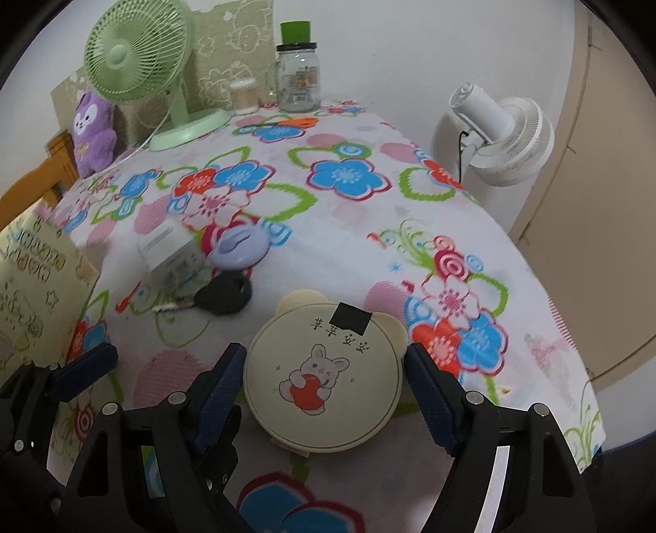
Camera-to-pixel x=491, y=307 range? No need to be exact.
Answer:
approx. 14 centimeters
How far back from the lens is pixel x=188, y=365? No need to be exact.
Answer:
approx. 12 centimeters
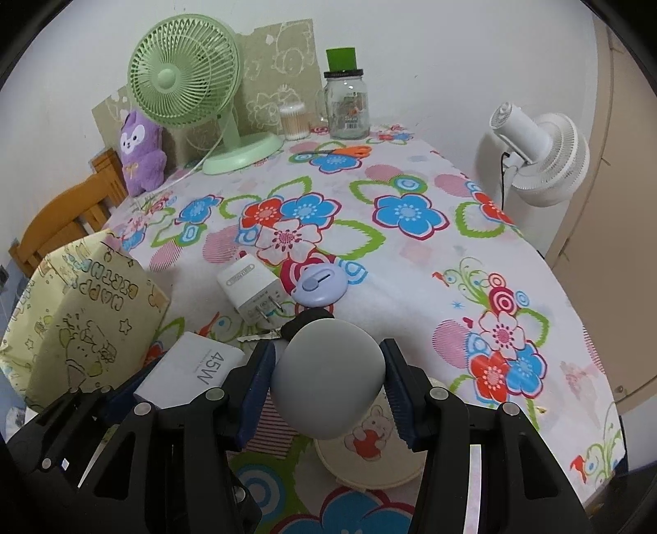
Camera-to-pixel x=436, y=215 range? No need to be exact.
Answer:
approx. 24 centimeters
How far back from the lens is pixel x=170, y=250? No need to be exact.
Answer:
approx. 27 centimeters
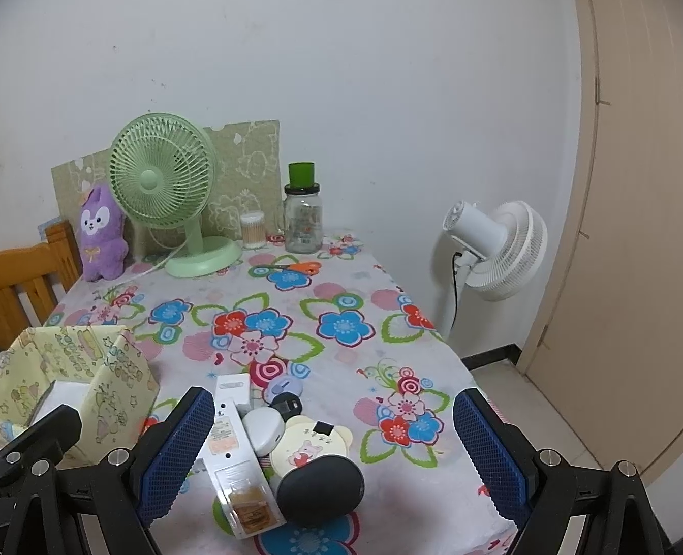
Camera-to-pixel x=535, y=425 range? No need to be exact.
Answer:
approx. 102 centimeters
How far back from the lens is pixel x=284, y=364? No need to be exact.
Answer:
approx. 36 centimeters
